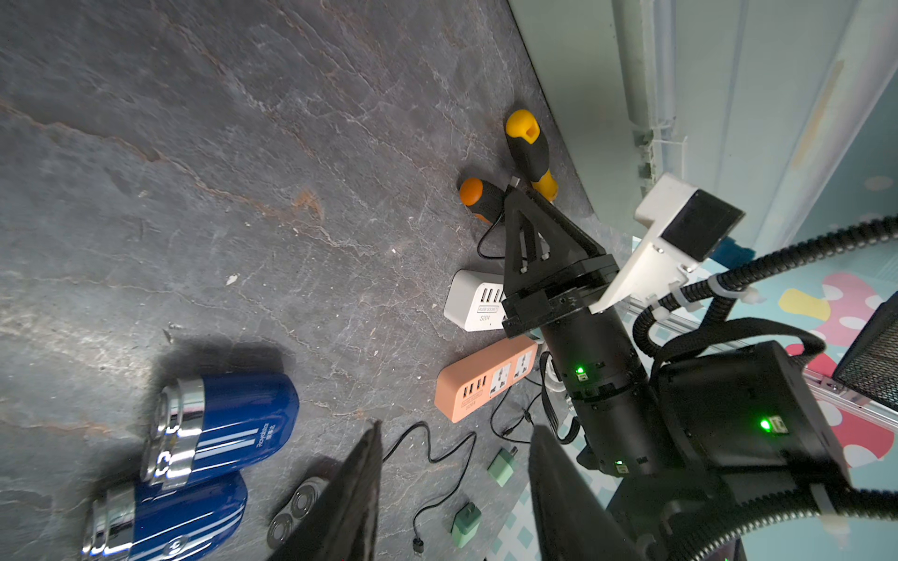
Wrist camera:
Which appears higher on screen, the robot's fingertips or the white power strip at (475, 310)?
The white power strip at (475, 310).
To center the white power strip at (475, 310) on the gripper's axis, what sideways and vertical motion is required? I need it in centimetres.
Right 2.1cm, then down 7.7cm.
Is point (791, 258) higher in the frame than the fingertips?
Yes.
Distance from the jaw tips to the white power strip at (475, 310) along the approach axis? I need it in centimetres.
About 18.9cm.
